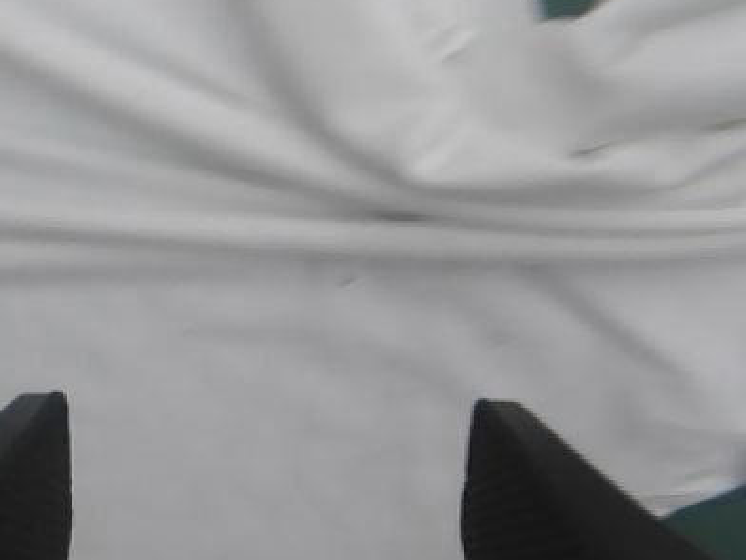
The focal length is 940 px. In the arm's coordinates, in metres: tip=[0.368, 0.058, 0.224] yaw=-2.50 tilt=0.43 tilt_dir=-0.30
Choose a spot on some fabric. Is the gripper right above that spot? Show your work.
Fabric: pixel (185, 119)
Where the gripper would land: (394, 323)
Offset right in the image ≈ -0.062 m
Offset up in the image ≈ 0.057 m
Image right, in the arm's axes = (cos(yaw), sin(yaw)) = (cos(-2.50), sin(-2.50)) = (-0.801, -0.598)
Image up, in the arm's axes = (-sin(yaw), cos(yaw)) = (0.598, -0.801)
Move = offset right × image right + offset up × image up = -0.062 × (-0.801, -0.598) + 0.057 × (0.598, -0.801) = (0.084, -0.009) m
Goal = tip + move = (0.368, 0.058) + (0.084, -0.009) = (0.452, 0.049) m
Distance to move = √(0.084² + (-0.009)²) = 0.084 m
Lined up (within 0.02 m)? 0.084 ≥ 0.02, so no
